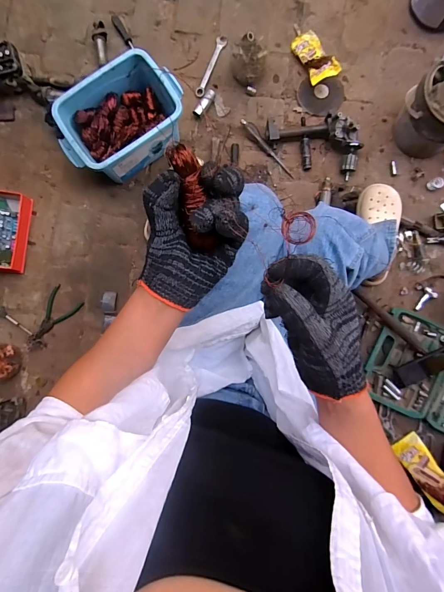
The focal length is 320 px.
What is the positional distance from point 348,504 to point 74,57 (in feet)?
3.688

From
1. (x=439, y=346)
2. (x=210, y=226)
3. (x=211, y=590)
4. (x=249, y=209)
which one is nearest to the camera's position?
(x=211, y=590)

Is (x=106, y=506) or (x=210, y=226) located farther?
(x=210, y=226)

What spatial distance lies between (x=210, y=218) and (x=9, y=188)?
2.911 ft

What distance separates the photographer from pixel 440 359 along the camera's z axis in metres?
1.223

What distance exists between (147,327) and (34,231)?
2.416 feet

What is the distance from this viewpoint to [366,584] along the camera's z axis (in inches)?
7.49

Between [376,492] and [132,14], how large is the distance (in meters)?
1.150

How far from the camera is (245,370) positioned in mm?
502

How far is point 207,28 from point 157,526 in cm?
108.4

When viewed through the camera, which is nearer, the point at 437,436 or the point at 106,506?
the point at 106,506

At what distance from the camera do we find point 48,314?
0.869 meters

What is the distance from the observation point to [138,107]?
0.802m

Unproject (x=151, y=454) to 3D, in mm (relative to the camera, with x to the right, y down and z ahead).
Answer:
(-48, 109, 221)

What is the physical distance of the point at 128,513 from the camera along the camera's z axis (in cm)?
18.4

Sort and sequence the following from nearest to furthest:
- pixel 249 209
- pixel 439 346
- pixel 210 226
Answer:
pixel 210 226 < pixel 249 209 < pixel 439 346

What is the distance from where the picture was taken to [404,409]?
0.841m

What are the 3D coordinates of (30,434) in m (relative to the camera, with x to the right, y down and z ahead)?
(-0.164, 0.119, 0.274)

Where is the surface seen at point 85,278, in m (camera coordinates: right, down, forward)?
(-0.377, -0.049, 0.881)

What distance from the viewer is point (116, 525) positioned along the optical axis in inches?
6.99

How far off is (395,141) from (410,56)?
0.225 m

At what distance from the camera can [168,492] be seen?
7.91 inches

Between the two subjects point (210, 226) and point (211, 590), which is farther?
point (210, 226)
